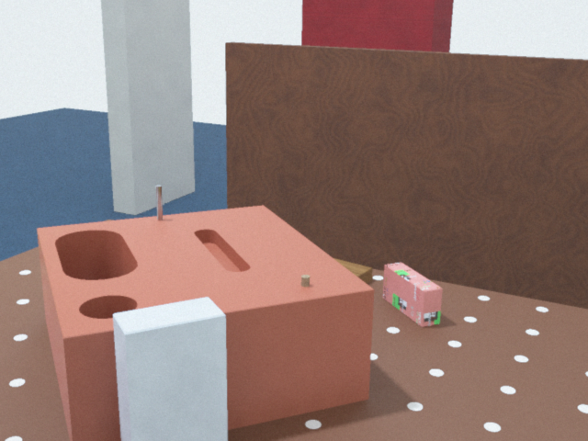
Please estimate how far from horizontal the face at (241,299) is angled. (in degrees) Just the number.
0
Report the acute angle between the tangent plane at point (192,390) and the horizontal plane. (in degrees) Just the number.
90
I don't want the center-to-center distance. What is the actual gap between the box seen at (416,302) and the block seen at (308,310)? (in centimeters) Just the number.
9.0
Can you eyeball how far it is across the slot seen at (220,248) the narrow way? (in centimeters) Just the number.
1.8
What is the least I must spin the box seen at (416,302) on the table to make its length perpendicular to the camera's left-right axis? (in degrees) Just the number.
23
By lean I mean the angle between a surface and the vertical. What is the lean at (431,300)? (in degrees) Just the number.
0
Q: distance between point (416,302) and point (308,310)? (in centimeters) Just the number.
17.1
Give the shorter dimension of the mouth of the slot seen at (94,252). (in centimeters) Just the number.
4.9
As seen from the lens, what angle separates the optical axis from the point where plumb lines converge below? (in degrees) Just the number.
73
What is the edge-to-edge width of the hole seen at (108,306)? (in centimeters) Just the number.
3.3
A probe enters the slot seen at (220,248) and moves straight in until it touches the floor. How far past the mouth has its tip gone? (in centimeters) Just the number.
1.1
